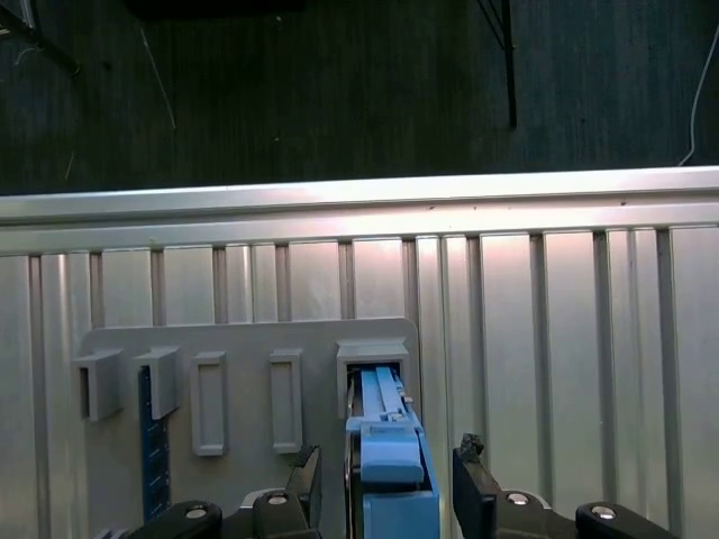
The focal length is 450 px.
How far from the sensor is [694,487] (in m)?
0.27

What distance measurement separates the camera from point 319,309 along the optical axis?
0.905ft

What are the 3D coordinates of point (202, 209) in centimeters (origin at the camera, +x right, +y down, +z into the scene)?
(-9.8, -4.1, 27.6)

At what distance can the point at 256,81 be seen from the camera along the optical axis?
110.2 centimetres

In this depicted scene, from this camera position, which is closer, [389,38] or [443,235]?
[443,235]

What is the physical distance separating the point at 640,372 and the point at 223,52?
1157mm

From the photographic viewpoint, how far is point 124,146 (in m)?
1.11

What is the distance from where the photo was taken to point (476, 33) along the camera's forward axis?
1097mm

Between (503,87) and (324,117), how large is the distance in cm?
45.2

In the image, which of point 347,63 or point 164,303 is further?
point 347,63

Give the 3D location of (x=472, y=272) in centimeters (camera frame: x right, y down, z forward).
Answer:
(7.1, -0.2, 27.8)

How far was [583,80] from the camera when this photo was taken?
43.22 inches

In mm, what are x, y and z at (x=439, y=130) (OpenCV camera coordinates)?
(198, -355, 1093)

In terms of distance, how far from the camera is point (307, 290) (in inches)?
10.89

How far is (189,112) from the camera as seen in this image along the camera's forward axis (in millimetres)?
1105

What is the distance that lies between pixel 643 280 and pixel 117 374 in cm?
32.8

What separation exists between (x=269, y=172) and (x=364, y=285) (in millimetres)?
893

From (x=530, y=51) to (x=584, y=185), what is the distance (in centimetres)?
100.5

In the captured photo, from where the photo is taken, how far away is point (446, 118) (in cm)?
109.4

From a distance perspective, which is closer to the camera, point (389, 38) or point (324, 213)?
point (324, 213)

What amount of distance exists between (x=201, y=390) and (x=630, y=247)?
0.28 metres
